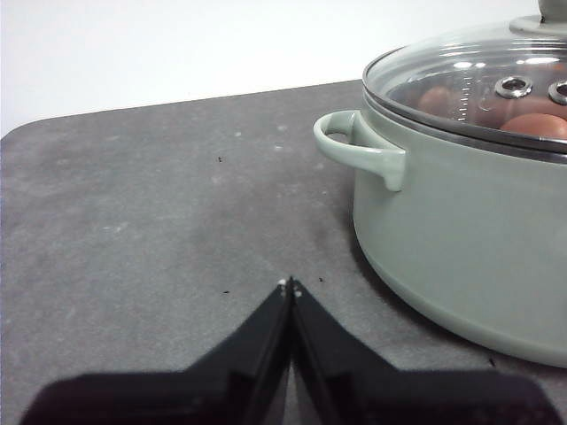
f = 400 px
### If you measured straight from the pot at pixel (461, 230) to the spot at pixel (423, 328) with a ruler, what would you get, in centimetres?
about 8.8 cm

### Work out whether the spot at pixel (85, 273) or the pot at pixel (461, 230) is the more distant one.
the spot at pixel (85, 273)

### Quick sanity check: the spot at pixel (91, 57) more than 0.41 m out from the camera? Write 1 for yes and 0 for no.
1

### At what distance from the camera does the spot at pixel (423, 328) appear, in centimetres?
about 26.4 cm

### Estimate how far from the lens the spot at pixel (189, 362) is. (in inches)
about 10.0 in

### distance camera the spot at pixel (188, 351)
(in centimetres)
about 26.2 cm

